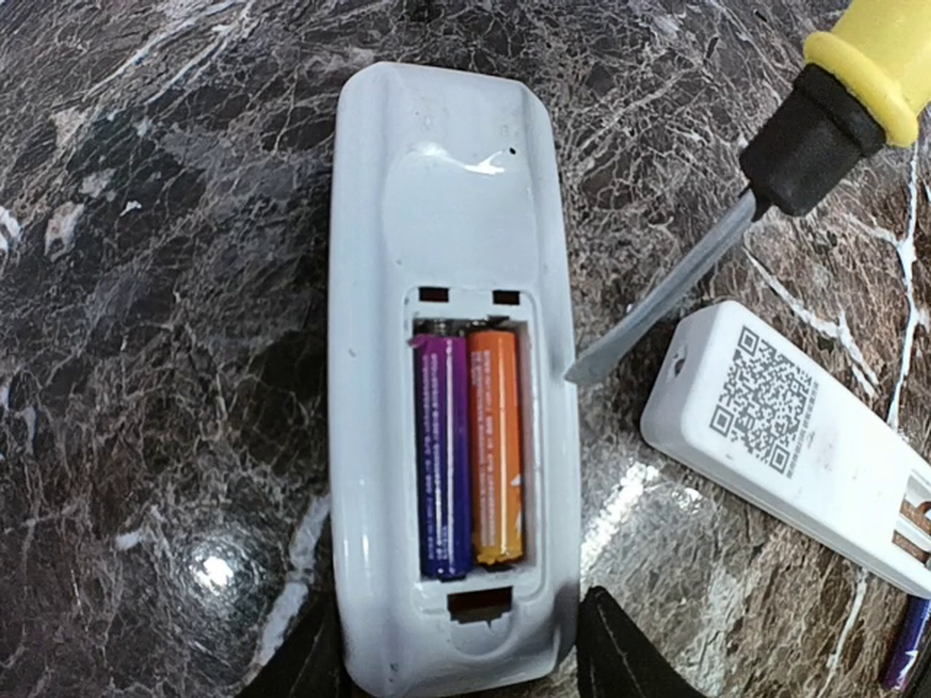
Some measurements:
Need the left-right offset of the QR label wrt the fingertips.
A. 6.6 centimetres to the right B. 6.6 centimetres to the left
A.
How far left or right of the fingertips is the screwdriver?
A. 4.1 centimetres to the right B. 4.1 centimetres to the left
A.
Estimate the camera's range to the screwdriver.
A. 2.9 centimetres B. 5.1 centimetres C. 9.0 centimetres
B.
